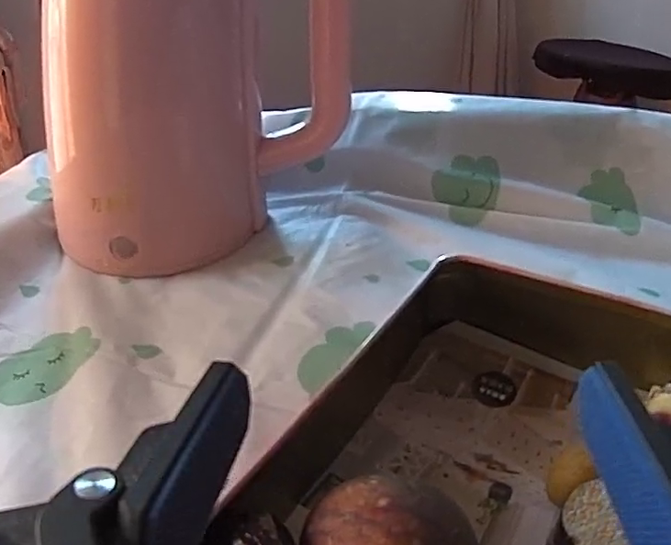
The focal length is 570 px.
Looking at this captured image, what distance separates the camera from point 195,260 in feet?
1.03

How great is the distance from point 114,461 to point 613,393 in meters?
0.18

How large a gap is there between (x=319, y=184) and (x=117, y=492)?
0.32m

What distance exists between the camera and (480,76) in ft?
7.18

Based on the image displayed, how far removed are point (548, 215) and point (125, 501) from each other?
0.31 m

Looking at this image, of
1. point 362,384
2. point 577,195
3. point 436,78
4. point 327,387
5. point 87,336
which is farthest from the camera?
point 436,78

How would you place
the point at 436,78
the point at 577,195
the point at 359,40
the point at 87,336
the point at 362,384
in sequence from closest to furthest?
1. the point at 362,384
2. the point at 87,336
3. the point at 577,195
4. the point at 359,40
5. the point at 436,78

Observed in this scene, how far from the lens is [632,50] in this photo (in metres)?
1.88

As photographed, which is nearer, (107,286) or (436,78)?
(107,286)

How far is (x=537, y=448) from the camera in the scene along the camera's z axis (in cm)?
19.4

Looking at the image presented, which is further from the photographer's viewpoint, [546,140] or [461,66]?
[461,66]

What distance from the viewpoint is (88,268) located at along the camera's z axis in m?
0.31

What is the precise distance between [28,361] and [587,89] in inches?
80.62

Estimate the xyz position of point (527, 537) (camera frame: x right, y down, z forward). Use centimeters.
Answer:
(6.0, 8.9, 16.3)

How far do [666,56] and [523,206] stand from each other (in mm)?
2248

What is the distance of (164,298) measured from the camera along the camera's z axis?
29.0 centimetres

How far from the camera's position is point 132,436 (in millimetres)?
206

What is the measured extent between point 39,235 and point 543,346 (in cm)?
30.1

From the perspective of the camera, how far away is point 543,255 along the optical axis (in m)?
0.30

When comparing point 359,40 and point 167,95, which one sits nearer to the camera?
point 167,95

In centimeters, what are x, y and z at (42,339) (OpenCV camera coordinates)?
(-15.0, 3.6, 25.8)

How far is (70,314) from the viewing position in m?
0.28

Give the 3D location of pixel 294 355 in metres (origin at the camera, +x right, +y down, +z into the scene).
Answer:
(-0.019, 0.037, 0.248)
